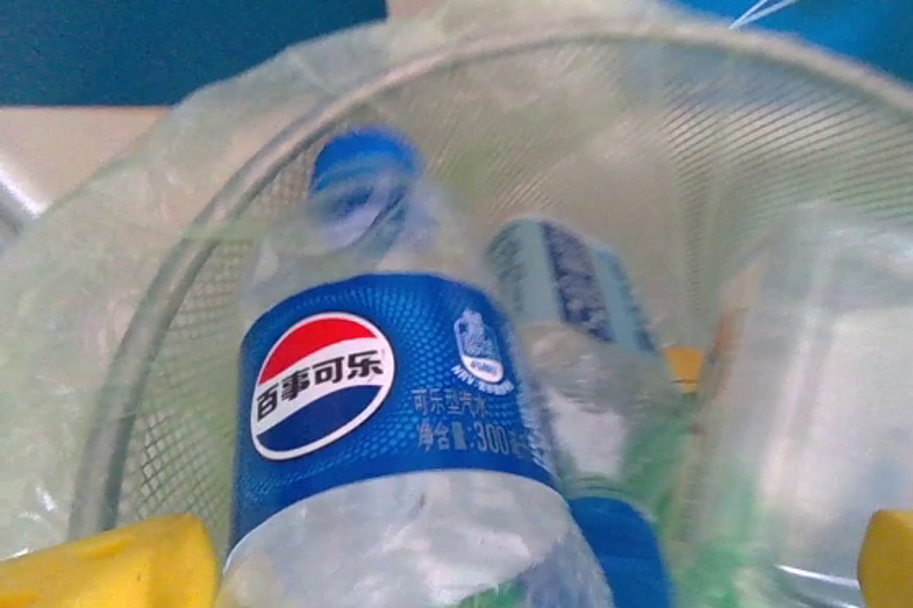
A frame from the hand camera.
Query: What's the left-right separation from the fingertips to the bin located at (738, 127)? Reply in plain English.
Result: The sideways correction needed to align the end effector with the bin located at (738, 127) is 6.8 centimetres right.
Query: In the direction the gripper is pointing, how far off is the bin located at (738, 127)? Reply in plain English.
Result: Moving straight along its axis, the tool tip reaches the level of the bin located at (738, 127) after 14.9 centimetres.
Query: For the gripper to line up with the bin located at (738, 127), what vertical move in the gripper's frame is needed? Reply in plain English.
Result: In the tool frame, the bin located at (738, 127)'s up/down displacement from the approach line is 3.4 centimetres up.
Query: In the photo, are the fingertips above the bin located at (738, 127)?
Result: No.
